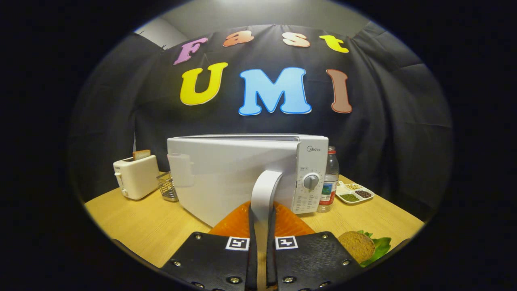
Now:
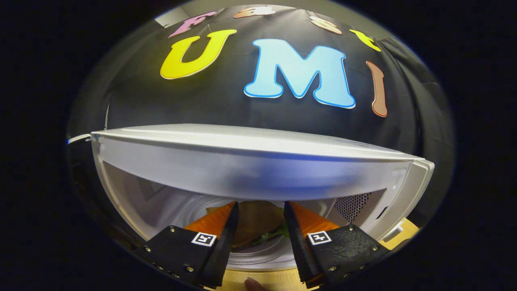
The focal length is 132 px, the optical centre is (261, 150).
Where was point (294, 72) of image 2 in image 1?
[267, 95]
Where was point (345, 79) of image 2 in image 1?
[304, 92]
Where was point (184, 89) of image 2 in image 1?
[201, 111]
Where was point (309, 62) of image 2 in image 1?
[277, 85]
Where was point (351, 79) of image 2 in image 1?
[309, 91]
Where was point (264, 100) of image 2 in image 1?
[251, 116]
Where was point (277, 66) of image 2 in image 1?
[256, 92]
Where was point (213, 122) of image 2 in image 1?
[222, 131]
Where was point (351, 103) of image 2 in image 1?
[308, 109]
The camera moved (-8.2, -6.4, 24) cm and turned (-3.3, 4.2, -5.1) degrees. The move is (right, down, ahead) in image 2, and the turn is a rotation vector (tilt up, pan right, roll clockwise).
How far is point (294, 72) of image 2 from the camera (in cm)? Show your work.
Match in image 1: (267, 95)
Lens distortion: too large to triangulate
Estimated depth: about 31.8 cm
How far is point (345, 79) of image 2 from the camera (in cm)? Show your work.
Match in image 1: (304, 92)
Lens distortion: too large to triangulate
Estimated depth: about 31.0 cm
